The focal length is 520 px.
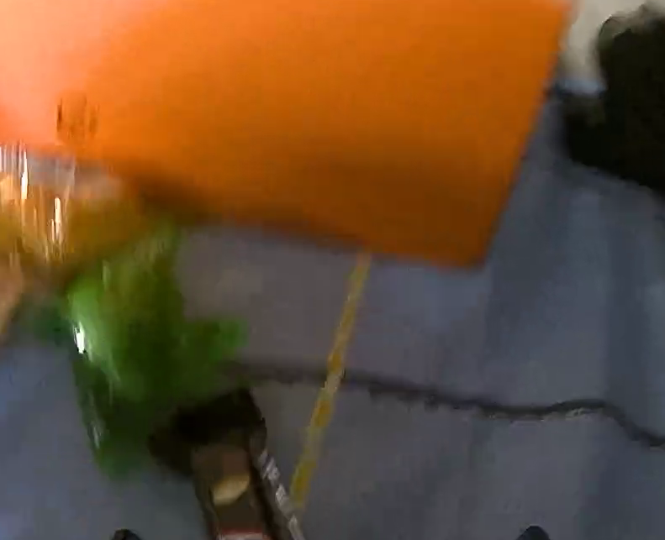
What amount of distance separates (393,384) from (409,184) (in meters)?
0.071

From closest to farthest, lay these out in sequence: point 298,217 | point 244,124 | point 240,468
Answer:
point 240,468 → point 244,124 → point 298,217

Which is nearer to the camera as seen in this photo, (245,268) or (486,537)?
(486,537)

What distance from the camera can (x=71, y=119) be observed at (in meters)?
0.182

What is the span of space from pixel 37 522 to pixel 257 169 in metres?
0.140

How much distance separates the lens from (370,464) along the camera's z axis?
14.1 centimetres

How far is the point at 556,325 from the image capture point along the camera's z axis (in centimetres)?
18.9

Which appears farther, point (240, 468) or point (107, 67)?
point (107, 67)

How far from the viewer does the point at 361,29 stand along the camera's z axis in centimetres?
14.6

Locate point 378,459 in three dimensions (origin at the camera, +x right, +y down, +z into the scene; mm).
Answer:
(14, 55, 143)

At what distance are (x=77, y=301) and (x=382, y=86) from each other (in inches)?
4.36

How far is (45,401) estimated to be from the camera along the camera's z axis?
0.146m

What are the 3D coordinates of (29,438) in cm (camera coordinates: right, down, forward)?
(-9.6, 4.8, 13.6)

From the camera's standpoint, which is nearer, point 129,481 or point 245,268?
point 129,481

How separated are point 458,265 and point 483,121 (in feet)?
0.214

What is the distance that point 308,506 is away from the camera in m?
0.130

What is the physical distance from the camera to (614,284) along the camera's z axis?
0.212 metres

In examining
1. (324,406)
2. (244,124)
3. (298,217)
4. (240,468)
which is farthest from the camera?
(298,217)

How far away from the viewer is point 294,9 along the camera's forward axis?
144 millimetres

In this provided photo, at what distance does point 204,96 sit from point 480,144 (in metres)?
0.093

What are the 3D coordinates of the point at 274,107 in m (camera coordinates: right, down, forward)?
(-0.019, -0.056, 0.170)

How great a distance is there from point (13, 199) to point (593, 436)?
0.701 feet

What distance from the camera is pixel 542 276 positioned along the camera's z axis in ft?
0.683
